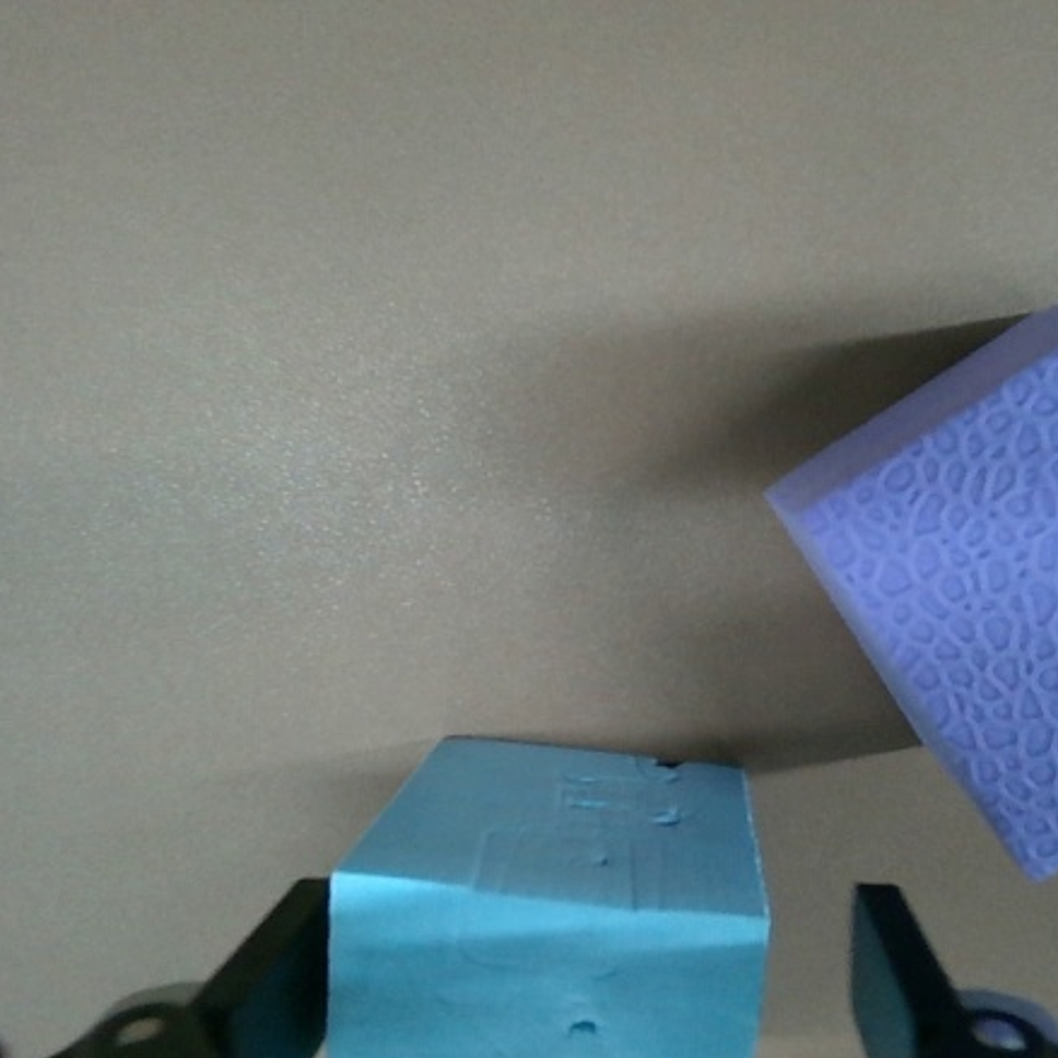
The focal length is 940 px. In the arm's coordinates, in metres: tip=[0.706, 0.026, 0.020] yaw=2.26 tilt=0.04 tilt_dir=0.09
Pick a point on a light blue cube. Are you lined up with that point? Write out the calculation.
Light blue cube: pixel (553, 967)
Going straight down, the gripper lands at: (597, 941)
Error right in the image ≈ -0.004 m
Error up in the image ≈ 0.015 m (measured parallel to the ground, though from here the point appears below the landing spot)
Image right, in the arm's axes = (cos(yaw), sin(yaw)) = (cos(2.26), sin(2.26)) = (-0.636, 0.772)
Image up, in the arm's axes = (-sin(yaw), cos(yaw)) = (-0.772, -0.636)
Move = error right · image right + error up · image up = -0.004 · (-0.636, 0.772) + 0.015 · (-0.772, -0.636) = (-0.009, -0.013) m
New position = tip + move = (0.706, 0.026) + (-0.009, -0.013) = (0.697, 0.013) m
Distance to move = √((-0.009)² + (-0.013)²) = 0.016 m
Lined up (within 0.02 m)? 0.016 < 0.02, so yes
